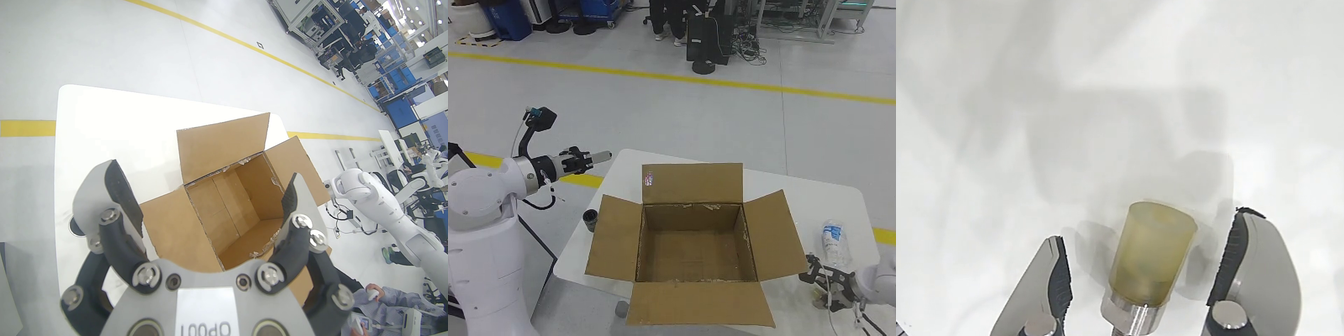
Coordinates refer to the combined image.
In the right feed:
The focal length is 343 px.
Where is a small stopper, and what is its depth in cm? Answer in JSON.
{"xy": [1146, 269], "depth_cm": 12.4}
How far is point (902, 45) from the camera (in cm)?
11.8
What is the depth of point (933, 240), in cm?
15.4
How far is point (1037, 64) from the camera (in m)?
0.116
